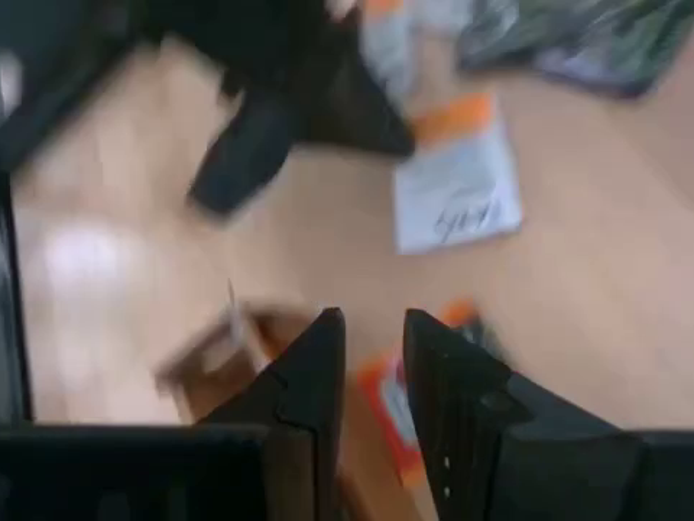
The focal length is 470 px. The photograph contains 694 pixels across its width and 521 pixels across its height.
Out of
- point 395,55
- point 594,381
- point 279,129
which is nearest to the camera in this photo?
point 279,129

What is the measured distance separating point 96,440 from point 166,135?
1.303 feet

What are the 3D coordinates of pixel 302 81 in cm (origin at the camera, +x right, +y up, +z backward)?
(-2.0, 7.9, -20.6)

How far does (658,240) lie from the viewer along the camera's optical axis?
8.24 inches

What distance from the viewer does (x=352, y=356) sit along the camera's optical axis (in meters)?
0.264

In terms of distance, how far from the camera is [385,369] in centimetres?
24.9

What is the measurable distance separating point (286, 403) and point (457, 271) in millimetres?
196

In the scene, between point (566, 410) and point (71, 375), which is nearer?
point (566, 410)

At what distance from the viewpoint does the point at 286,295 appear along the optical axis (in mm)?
294

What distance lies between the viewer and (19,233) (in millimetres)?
468

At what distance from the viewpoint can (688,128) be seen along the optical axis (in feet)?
0.700

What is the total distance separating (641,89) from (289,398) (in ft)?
0.784

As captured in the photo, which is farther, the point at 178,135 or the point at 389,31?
the point at 178,135

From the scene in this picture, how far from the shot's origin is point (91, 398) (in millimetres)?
358

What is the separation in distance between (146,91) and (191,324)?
0.755 ft

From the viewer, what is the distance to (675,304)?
0.201 metres

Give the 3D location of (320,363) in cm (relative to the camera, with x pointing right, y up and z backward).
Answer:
(-0.4, -1.7, -7.6)

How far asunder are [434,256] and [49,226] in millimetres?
388

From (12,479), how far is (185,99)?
39.9 cm

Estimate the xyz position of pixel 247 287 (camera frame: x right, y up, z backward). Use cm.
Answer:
(-6.6, -1.8, -31.1)

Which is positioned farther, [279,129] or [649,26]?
[649,26]

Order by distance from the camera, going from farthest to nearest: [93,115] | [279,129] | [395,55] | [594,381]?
1. [93,115]
2. [395,55]
3. [594,381]
4. [279,129]

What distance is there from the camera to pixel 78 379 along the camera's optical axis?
0.371m
